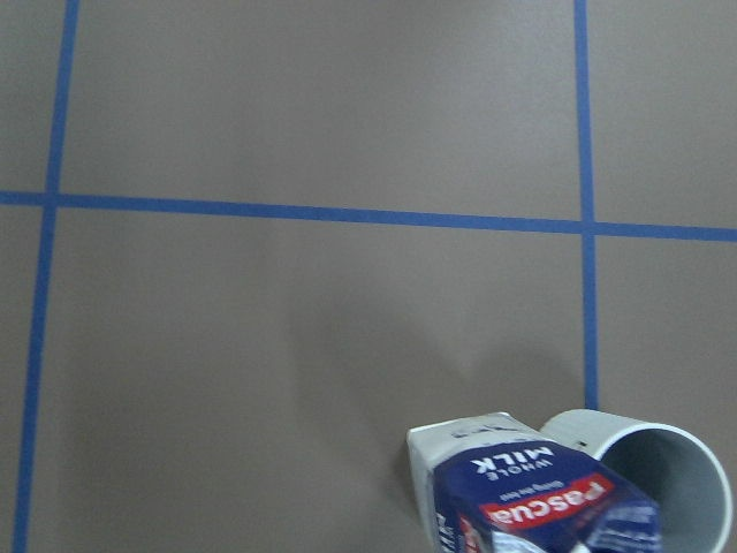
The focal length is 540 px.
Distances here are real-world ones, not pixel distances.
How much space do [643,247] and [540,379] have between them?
126 mm

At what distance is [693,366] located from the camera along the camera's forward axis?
0.390 m

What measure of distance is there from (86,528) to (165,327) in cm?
14.4

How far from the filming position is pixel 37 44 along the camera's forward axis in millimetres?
401

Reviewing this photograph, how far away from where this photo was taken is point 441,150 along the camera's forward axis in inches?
15.80

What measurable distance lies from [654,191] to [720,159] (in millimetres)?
59

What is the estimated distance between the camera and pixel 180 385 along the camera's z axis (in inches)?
14.78

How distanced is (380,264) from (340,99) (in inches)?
5.05

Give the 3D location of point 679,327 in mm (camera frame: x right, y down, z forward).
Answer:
(228, 35, 393)

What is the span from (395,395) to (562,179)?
0.667 ft

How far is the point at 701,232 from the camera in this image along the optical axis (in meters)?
0.402

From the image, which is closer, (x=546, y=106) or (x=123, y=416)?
(x=123, y=416)

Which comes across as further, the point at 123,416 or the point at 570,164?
the point at 570,164

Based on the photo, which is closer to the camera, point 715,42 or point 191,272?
point 191,272

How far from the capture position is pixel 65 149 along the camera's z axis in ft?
1.288

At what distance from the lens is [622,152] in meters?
0.406

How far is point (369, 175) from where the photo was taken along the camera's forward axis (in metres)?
0.397

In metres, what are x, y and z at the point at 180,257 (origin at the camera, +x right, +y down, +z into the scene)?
(-0.136, -0.016, 0.385)

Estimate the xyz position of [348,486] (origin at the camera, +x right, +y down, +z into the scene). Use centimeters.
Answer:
(-1.4, 14.4, 37.2)

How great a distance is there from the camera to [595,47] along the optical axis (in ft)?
1.361

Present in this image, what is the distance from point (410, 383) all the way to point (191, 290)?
17.0 cm
